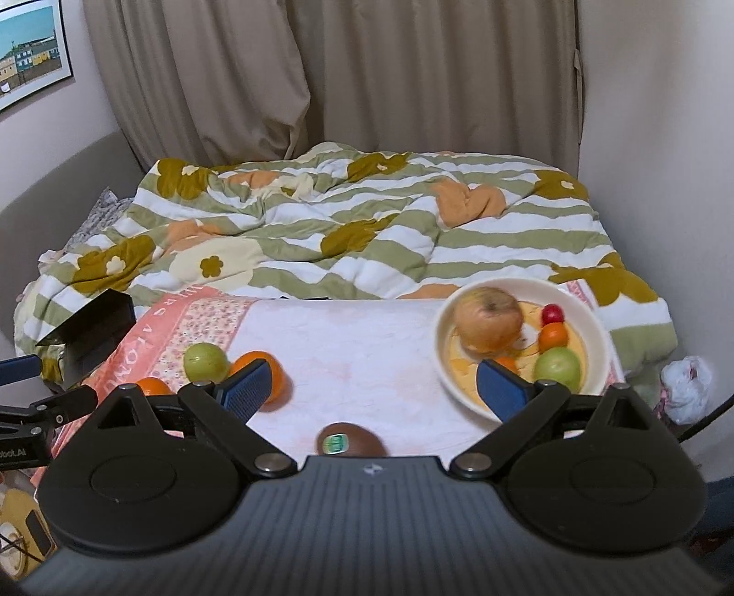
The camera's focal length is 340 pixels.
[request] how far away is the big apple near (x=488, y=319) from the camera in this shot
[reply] 31 cm
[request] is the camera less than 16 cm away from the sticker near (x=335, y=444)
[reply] No
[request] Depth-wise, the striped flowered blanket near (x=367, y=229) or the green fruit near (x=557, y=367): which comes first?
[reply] The green fruit
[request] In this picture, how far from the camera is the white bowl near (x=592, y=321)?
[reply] 33 cm
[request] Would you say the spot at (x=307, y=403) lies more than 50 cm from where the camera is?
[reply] No
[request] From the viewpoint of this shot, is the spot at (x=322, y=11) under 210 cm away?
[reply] Yes
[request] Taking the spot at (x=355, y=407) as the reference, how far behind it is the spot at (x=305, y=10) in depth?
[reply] 67 cm
